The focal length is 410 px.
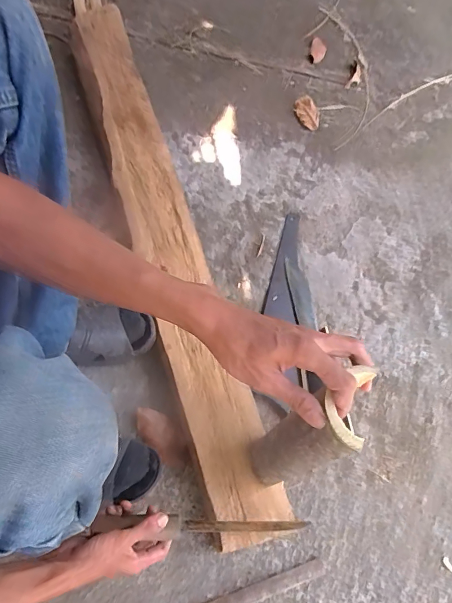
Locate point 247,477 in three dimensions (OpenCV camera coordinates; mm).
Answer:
(31, 264, 570)

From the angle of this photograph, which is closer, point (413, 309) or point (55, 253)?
point (55, 253)

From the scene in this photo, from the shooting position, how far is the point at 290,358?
1.132 feet

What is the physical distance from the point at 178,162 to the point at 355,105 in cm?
44.0

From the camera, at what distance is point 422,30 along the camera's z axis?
1171 mm

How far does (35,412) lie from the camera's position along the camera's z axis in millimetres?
194

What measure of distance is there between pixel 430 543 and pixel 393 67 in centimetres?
104.0

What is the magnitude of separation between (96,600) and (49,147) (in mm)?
590

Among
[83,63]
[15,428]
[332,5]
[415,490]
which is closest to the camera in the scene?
[15,428]

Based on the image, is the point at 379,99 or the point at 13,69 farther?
the point at 379,99

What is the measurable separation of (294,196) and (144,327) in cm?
43.9

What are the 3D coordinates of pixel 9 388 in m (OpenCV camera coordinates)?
(-0.109, 0.045, 0.194)

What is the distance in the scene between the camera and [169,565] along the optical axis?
55.0cm

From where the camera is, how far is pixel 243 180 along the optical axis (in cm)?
90.5

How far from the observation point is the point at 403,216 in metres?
0.905

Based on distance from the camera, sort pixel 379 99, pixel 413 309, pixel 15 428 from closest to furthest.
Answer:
1. pixel 15 428
2. pixel 413 309
3. pixel 379 99

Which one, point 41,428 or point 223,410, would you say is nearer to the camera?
point 41,428

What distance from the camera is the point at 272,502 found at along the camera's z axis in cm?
55.8

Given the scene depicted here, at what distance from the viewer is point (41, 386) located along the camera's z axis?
0.671ft

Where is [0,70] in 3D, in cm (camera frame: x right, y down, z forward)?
(-18.1, -17.9, 35.4)

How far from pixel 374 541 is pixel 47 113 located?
2.345 feet

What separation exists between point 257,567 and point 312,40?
1.148 m

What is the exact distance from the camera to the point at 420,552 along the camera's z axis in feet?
1.970
